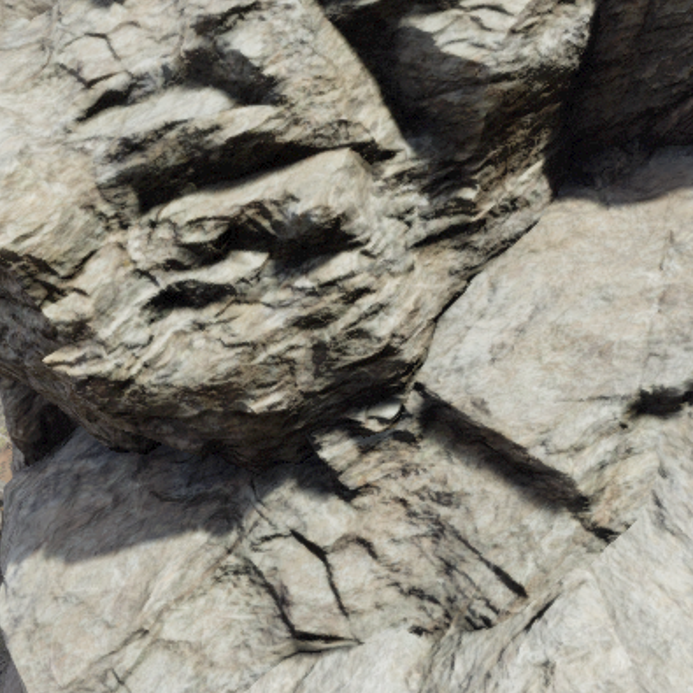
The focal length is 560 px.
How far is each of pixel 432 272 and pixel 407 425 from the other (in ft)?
4.26

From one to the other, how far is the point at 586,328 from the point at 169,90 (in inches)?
139

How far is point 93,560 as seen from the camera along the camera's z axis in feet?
18.7

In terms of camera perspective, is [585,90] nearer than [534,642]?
No

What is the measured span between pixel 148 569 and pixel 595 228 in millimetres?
5078

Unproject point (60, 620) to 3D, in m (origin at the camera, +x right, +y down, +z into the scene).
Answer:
(-2.59, 2.49, 5.53)

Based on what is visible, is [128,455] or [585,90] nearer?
[585,90]

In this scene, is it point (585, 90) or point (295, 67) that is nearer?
point (295, 67)

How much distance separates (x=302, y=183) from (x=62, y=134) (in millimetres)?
1764

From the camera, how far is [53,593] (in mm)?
5672

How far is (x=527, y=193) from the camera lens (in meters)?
4.66

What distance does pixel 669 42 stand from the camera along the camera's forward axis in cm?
413

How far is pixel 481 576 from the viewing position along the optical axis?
167 inches

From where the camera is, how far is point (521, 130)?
13.8 ft

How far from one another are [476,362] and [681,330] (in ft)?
5.02

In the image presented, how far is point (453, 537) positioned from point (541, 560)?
0.69 meters

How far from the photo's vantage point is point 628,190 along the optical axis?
15.5 ft

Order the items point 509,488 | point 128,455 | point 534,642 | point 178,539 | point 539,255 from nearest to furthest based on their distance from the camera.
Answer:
1. point 534,642
2. point 509,488
3. point 539,255
4. point 178,539
5. point 128,455

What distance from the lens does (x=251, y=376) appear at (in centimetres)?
426

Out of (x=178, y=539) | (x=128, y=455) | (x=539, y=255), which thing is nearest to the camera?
(x=539, y=255)

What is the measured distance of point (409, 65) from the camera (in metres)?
3.96

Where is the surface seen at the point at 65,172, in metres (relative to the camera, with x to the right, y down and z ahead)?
(-1.95, -1.23, 4.07)

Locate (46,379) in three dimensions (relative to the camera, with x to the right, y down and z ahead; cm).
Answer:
(-256, 27, 512)
